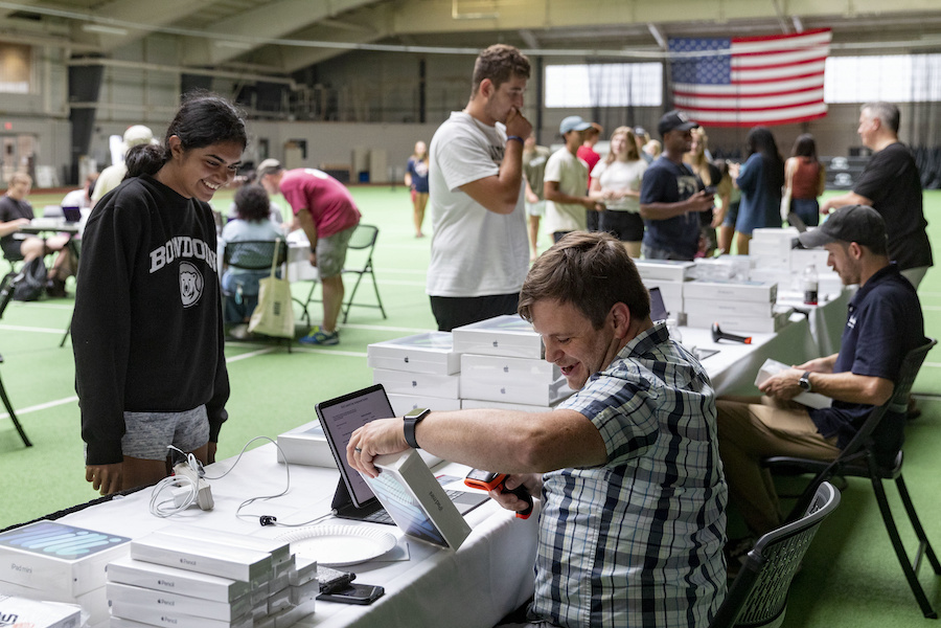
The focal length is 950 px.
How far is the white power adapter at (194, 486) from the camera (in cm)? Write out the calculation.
Endpoints: (186, 461), (186, 505)
Actual size ≈ 9.6 cm
Size in pixels = 505 - 461 = 44 px
Distance = focal length * actual size / size in pixels = 950 * 9.6 / 44 = 207.3 cm
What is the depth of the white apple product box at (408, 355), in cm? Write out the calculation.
Endpoints: (367, 355), (459, 355)
Actual size ≈ 28.0 cm
Size in pixels = 459 - 367 = 92 px
Distance = focal length * actual size / size in pixels = 950 * 28.0 / 92 = 289.1 cm
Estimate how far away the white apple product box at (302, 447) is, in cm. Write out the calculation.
Endpoints: (276, 459), (334, 460)
Actual size ≈ 14.8 cm
Size in pixels = sqrt((334 - 276)^2 + (460 - 459)^2) = 58 px
Distance = focal length * actual size / size in pixels = 950 * 14.8 / 58 = 242.4 cm
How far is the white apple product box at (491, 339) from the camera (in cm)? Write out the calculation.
Endpoints: (450, 332), (541, 338)
Actual size ≈ 26.8 cm
Size in pixels = sqrt((541 - 450)^2 + (338 - 332)^2) = 91 px
Distance = focal length * actual size / size in pixels = 950 * 26.8 / 91 = 279.8 cm
